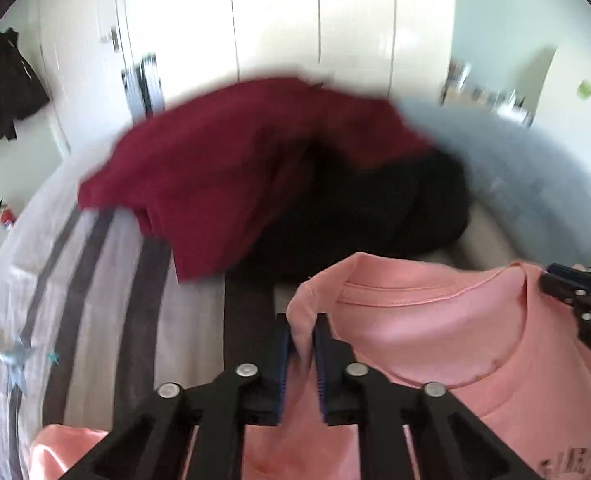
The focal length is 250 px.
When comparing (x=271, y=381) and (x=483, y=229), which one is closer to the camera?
(x=271, y=381)

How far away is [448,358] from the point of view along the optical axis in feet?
0.418

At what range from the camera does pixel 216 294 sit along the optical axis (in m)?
0.216

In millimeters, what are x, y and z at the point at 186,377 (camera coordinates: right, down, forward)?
(-86, 105, 164)

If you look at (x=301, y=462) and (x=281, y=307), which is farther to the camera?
(x=281, y=307)

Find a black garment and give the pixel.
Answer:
(370, 213)

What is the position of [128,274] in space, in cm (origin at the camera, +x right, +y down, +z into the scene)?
(-18.5, 3.5, 23.7)

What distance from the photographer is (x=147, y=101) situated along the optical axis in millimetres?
1139

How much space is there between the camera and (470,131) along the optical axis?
1.483 ft

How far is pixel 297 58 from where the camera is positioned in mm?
1057

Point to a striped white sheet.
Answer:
(81, 293)

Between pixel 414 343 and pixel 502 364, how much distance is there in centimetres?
8.0

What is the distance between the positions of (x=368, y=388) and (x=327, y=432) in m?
0.091

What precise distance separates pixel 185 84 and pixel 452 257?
53.58 inches

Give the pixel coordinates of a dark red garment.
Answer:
(234,164)

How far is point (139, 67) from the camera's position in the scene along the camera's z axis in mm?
982

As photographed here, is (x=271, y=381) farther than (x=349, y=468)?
No

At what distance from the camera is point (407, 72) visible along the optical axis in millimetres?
1143

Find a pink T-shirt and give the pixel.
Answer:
(440,337)

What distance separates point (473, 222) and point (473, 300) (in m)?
0.154

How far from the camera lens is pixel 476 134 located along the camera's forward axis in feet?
1.463
